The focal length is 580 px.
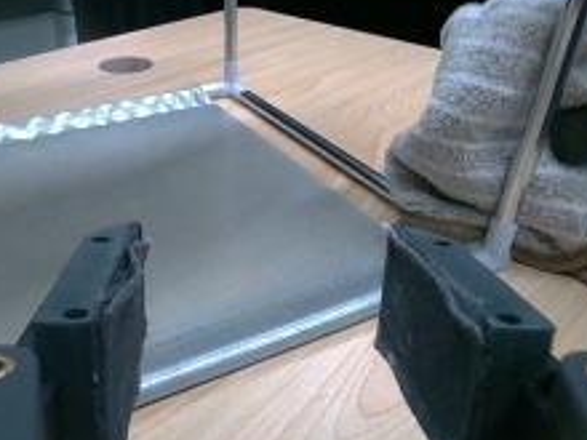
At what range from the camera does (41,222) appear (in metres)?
0.292

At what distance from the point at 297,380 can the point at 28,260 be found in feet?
0.470

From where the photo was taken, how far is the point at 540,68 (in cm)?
25.4

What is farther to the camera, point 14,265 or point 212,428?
point 14,265

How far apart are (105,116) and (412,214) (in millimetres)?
234

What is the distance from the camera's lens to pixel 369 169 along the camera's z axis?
365 mm

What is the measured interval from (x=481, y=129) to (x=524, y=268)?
72mm

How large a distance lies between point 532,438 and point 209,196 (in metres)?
0.271

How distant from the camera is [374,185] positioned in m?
0.350

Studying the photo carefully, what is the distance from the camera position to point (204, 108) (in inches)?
17.38

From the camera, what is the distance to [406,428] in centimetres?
20.7

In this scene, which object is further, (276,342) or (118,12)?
(118,12)

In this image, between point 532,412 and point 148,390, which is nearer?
point 532,412

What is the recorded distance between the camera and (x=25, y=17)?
1.689 m

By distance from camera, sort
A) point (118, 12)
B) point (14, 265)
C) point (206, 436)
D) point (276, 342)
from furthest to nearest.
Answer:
point (118, 12)
point (14, 265)
point (276, 342)
point (206, 436)

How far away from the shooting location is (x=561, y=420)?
0.069 metres

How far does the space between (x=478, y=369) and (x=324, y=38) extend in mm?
580

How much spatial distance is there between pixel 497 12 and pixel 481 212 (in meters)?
0.091

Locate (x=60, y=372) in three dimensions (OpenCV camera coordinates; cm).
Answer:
(-2.9, 1.9, 6.9)

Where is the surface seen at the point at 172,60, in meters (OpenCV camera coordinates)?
(-0.115, -0.151, 0.540)

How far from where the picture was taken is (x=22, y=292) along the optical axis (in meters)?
0.245

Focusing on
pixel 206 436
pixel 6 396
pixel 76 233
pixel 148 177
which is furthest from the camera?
pixel 148 177

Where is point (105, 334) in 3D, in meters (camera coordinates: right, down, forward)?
(-0.024, 0.015, 0.071)
